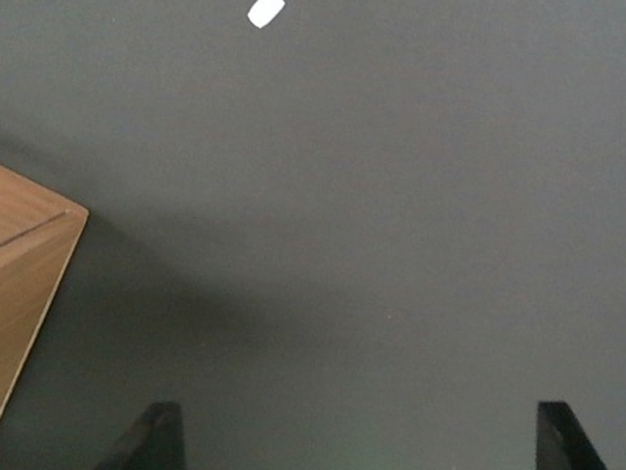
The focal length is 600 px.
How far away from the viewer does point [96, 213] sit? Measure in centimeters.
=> 56 cm
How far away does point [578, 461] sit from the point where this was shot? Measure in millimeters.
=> 107 mm
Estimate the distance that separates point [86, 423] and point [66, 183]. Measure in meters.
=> 0.25 m
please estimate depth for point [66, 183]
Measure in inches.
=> 22 in
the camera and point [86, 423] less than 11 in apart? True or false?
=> false
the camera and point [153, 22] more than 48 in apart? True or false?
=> false
